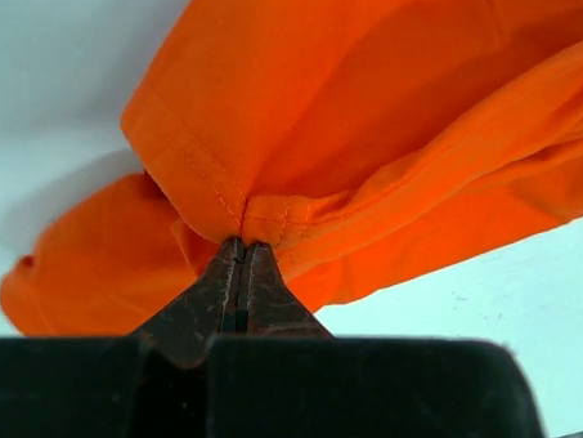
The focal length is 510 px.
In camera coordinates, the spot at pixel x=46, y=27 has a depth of 20.4 cm.
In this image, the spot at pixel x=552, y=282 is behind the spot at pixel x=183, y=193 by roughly 14.7 cm.
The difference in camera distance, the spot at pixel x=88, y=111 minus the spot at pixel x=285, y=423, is 19.2 cm.
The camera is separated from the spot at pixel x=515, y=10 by 23.6 cm.
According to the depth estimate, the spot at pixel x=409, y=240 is 27.6 cm from the camera.
